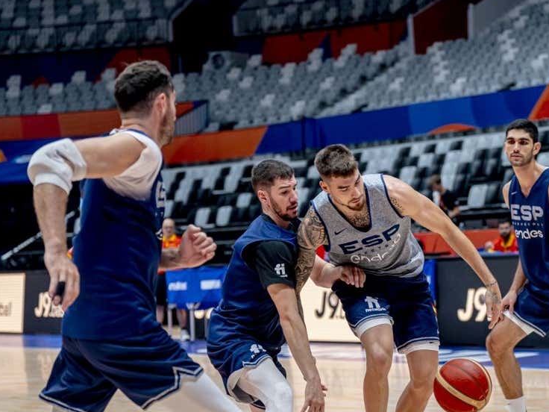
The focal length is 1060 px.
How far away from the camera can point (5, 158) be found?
25.7 meters

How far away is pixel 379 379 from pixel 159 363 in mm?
1991

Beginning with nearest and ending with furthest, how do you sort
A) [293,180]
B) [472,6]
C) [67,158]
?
1. [67,158]
2. [293,180]
3. [472,6]

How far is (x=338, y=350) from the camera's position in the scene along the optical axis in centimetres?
1321

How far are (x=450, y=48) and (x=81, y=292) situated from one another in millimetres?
22518

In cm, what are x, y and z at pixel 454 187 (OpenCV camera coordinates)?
(317, -32, 1852)

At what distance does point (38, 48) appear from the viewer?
32340 millimetres

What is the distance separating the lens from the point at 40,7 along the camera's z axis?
34.2m

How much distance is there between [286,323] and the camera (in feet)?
15.1

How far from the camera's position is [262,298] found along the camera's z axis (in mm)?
5100

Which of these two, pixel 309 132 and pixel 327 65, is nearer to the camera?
pixel 309 132

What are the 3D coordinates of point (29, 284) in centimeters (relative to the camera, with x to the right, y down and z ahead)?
(-414, 133, 1822)

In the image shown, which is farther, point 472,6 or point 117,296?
point 472,6

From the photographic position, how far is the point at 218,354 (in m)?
5.02

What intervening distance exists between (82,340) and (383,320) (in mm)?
2161

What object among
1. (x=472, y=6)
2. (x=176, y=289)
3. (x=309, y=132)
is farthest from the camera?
(x=472, y=6)

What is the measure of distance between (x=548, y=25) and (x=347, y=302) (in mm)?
19612

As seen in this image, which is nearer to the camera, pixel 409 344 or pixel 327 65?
pixel 409 344

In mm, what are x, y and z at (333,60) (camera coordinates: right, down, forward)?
(1568, -3905, 28354)

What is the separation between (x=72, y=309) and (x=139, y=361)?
0.29 m

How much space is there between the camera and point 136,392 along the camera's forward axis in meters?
3.56

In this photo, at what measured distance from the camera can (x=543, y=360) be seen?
11078 mm

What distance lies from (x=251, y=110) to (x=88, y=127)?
4.14 metres
